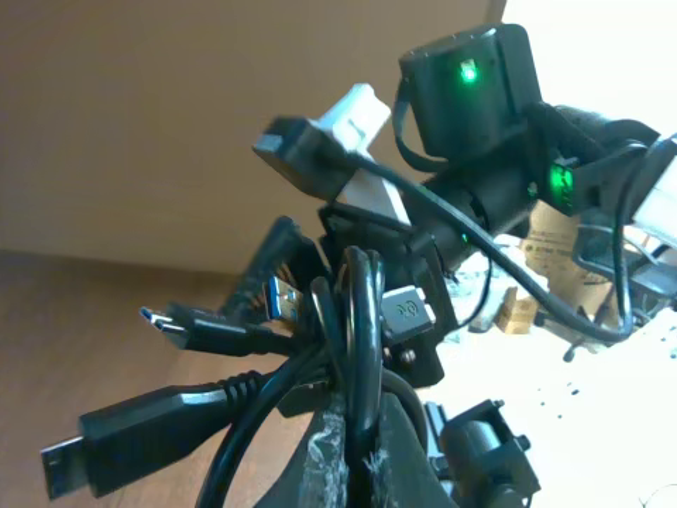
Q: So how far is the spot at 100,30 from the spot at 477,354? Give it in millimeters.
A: 2115 mm
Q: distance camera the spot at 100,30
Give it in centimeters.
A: 76.8 cm
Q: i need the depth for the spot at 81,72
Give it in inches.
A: 31.2 in
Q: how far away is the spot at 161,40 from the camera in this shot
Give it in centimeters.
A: 77.3 cm
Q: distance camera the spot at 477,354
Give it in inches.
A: 91.9 in
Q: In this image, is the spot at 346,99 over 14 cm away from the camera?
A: yes
